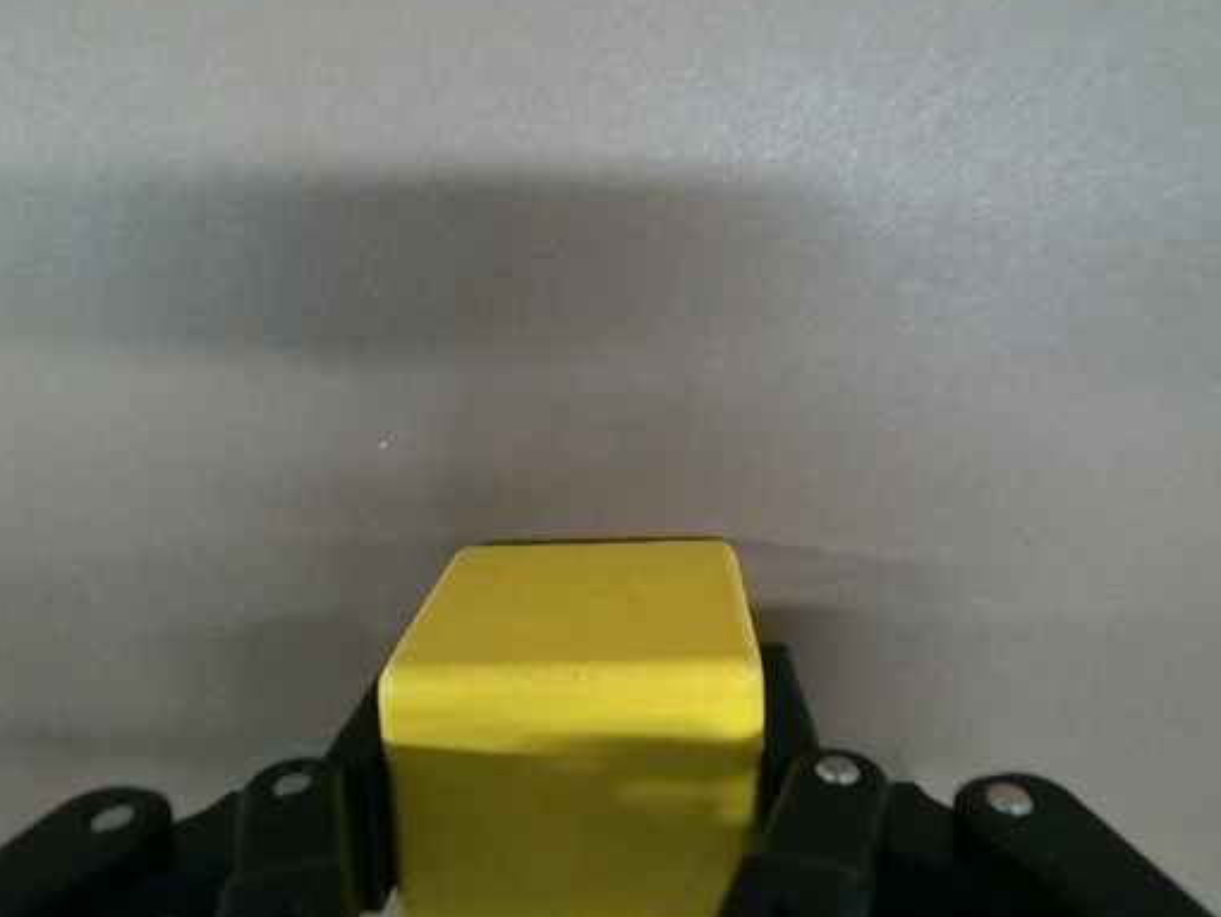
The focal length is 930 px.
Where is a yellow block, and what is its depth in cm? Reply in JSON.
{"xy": [575, 688], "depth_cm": 11.9}
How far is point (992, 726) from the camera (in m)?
0.171
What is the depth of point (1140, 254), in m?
0.158
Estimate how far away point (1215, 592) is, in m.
0.166
